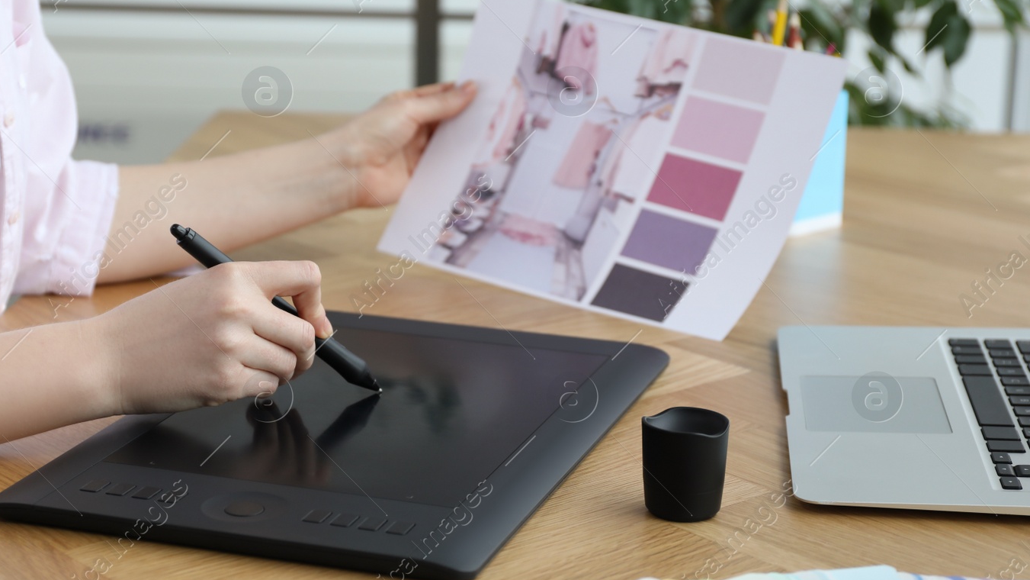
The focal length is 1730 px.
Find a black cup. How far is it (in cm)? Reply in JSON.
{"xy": [684, 462], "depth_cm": 79.5}
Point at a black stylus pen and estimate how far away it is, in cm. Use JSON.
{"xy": [322, 346], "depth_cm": 90.7}
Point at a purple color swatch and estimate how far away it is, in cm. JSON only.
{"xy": [669, 242], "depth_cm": 106.2}
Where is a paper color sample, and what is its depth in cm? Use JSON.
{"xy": [617, 162], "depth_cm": 109.8}
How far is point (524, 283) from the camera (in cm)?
109.1
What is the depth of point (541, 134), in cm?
113.2
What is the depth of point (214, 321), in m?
0.85
